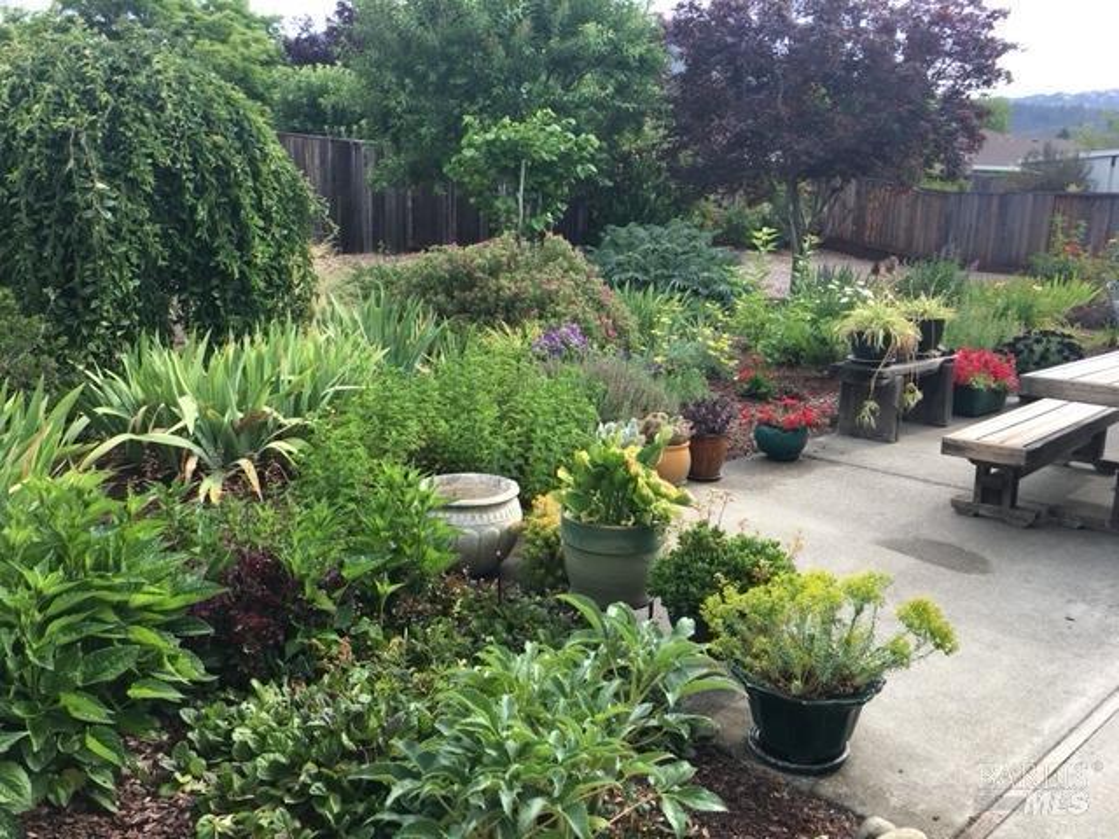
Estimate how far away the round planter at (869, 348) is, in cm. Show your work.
Endpoints: (849, 346), (889, 346)
True size ≈ 30.3 cm
Size in the image = 889 - 849 = 40 px
Focal length ≈ 1000 px
Distance = focal length × true size / size in the image = 1000 × 30.3 / 40 = 757.5 cm
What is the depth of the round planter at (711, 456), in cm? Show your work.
Endpoints: (708, 434), (708, 482)
True size ≈ 30.8 cm
Size in the image = 482 - 434 = 48 px
Distance = focal length × true size / size in the image = 1000 × 30.8 / 48 = 641.7 cm
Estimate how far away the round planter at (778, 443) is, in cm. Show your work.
Endpoints: (753, 436), (809, 436)
True size ≈ 38.2 cm
Size in the image = 809 - 753 = 56 px
Distance = focal length × true size / size in the image = 1000 × 38.2 / 56 = 682.1 cm
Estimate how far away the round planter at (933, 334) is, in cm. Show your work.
Endpoints: (929, 318), (929, 353)
True size ≈ 27.8 cm
Size in the image = 353 - 318 = 35 px
Distance = focal length × true size / size in the image = 1000 × 27.8 / 35 = 794.3 cm
